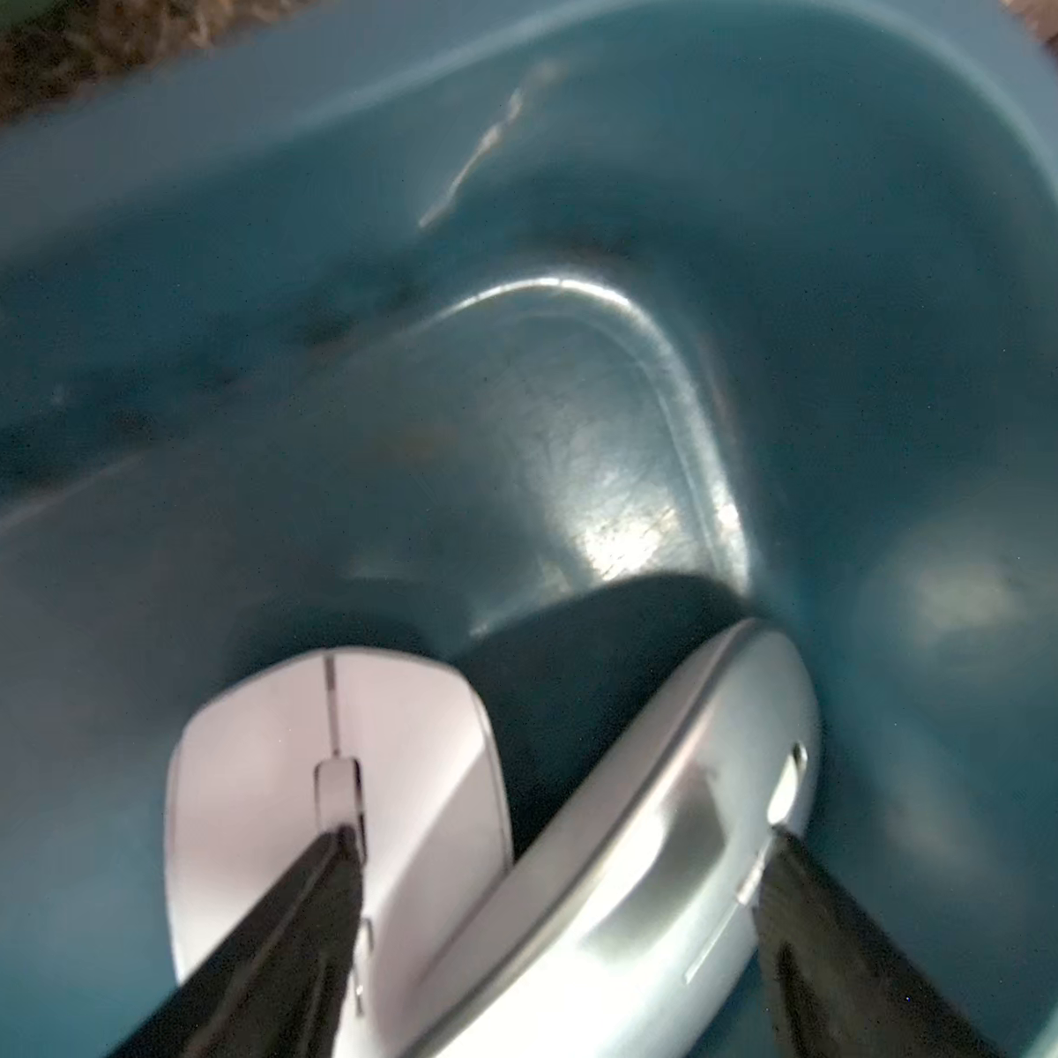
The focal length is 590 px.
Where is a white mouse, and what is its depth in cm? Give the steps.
Location: (354, 736)
Edge pixels: (174, 753), (478, 905)
Apparent size = √((478 - 174)² + (905 - 753)²) = 340 px
Actual size ≈ 5.5 cm
Depth = focal length · actual size / apparent size = 590 · 5.5 / 340 = 9.5 cm
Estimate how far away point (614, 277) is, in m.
0.10
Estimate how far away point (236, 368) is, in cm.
8.7
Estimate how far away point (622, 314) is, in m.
0.10
